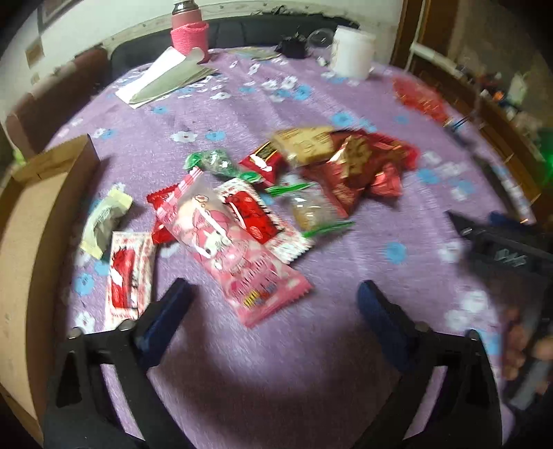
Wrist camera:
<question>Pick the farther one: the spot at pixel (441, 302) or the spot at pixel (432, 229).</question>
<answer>The spot at pixel (432, 229).</answer>
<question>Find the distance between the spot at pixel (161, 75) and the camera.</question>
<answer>~246 mm.</answer>
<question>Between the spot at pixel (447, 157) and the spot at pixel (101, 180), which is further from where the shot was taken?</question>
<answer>The spot at pixel (447, 157).</answer>
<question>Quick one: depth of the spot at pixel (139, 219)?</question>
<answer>~140 mm.</answer>
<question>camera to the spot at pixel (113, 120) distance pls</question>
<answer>~226 mm.</answer>
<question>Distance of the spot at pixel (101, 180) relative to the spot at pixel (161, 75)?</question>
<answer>~215 mm.</answer>
